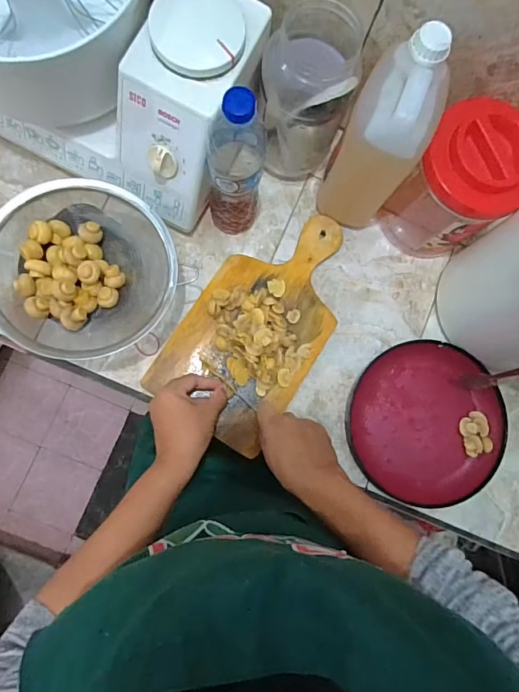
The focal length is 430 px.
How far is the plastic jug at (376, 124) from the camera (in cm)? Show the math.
Edge pixels: (439, 20), (347, 228)
Physical size ≈ 28.5 cm
Size in the image = sqrt((439 - 347)^2 + (228 - 20)^2) = 227 px
Distance = focal length * physical size / size in the image = 430 * 28.5 / 227 = 54.0 cm
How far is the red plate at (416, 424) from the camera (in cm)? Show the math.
Edge pixels: (426, 340), (426, 508)
Physical size ≈ 23.9 cm
Size in the image = 508 - 340 = 168 px
Distance = focal length * physical size / size in the image = 430 * 23.9 / 168 = 61.2 cm
